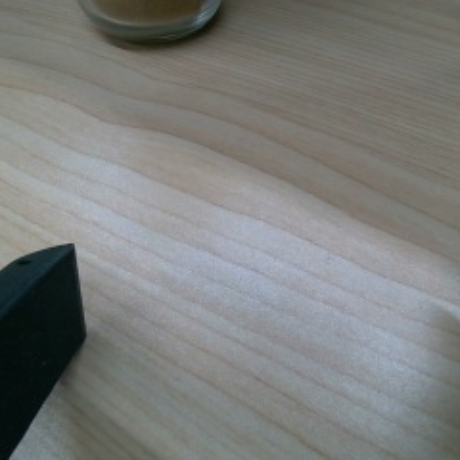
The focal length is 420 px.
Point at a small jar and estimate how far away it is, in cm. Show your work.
Pixel: (133, 20)
Edge pixels: (92, 21), (207, 21)
Apparent size = 207 - 92 = 115 px
Physical size ~ 4.2 cm
Distance from the camera = focal length * physical size / apparent size = 420 * 4.2 / 115 = 15.3 cm
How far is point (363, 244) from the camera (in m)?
0.105
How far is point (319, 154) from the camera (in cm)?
12.3
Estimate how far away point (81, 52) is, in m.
0.150
